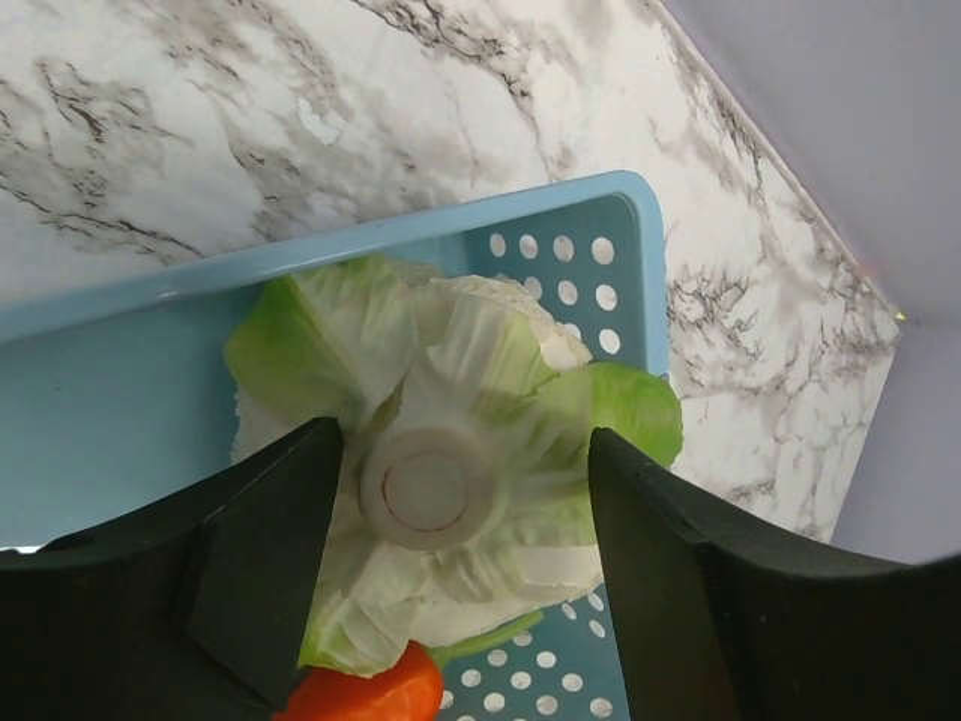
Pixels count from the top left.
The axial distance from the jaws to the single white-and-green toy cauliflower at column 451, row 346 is 14 millimetres.
